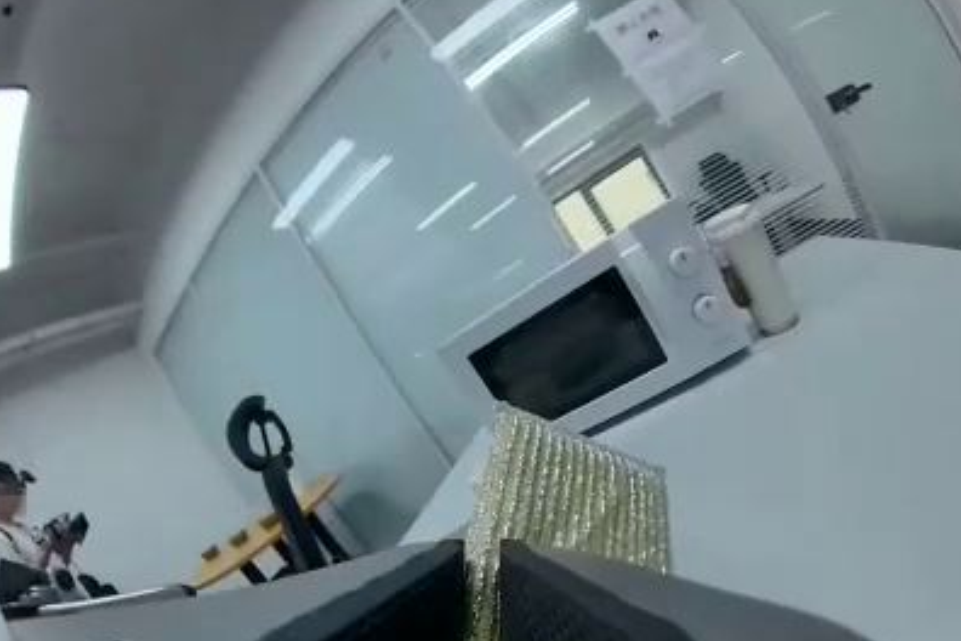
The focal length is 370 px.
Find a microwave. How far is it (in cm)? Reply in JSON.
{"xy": [637, 316], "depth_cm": 47.5}
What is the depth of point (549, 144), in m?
1.251
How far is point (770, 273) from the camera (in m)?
0.419
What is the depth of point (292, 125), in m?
1.609
